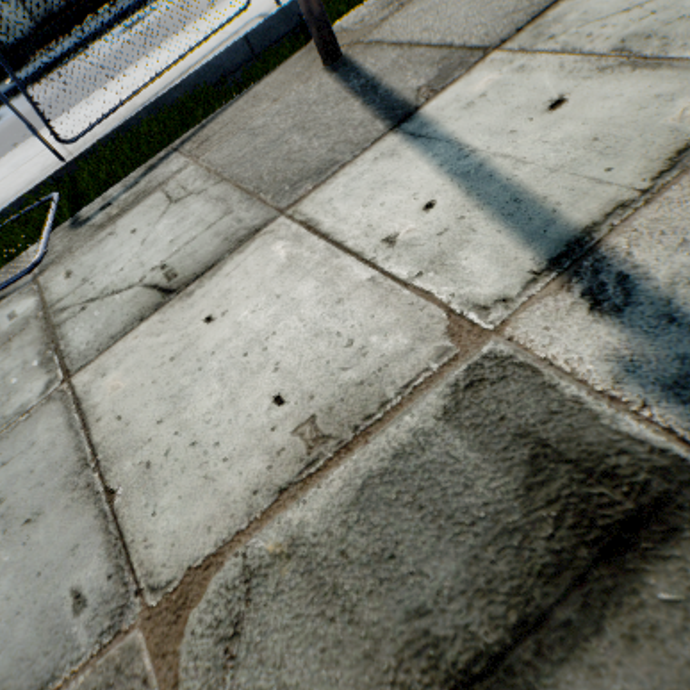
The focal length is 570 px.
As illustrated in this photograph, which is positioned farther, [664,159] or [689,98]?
[689,98]

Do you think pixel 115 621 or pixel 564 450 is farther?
pixel 115 621

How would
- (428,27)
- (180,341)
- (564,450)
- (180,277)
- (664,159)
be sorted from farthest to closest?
(428,27) → (180,277) → (180,341) → (664,159) → (564,450)

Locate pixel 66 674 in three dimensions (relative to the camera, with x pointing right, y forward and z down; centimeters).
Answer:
(-113, 219, 134)

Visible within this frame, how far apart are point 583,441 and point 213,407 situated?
1.79 m

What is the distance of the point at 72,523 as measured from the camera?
9.14 feet

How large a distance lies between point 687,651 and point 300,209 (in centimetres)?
330

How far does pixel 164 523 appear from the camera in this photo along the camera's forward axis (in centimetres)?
254

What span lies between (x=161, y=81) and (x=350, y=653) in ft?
28.4

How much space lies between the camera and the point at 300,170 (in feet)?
14.7

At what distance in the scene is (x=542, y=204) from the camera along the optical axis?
3025mm

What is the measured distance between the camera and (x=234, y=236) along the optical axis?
13.7 feet

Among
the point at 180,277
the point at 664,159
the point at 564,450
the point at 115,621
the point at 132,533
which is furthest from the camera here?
the point at 180,277

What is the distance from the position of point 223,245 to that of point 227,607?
106 inches

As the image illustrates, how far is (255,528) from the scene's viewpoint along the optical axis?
2.33 metres

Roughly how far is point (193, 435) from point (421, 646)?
62.1 inches

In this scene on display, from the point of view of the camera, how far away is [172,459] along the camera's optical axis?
2.82 meters

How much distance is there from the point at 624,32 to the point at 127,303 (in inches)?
150

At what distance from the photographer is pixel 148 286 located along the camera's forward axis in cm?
420

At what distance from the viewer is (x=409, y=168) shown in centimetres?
381

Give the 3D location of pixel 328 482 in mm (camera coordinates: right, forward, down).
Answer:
(-73, 2347, 573)

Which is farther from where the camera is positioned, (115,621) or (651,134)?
(651,134)

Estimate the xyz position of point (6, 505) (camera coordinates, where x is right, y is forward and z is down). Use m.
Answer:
(-1.94, 3.10, 0.91)
